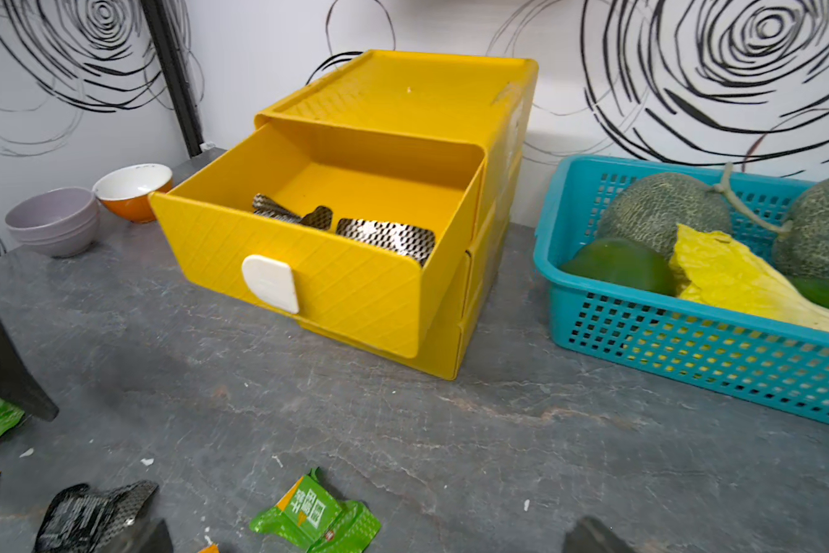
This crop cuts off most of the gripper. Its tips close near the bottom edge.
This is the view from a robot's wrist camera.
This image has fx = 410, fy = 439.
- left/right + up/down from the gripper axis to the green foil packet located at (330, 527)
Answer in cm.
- 2.8 cm to the left, 18.4 cm down.
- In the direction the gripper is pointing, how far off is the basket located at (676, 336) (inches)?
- 9.7 in.
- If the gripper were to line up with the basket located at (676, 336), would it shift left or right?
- Right.
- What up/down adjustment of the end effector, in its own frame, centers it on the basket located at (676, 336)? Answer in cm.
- 9.5 cm down.
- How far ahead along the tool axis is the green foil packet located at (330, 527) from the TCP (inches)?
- 5.5 in.
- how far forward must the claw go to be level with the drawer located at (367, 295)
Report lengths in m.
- 0.140 m.
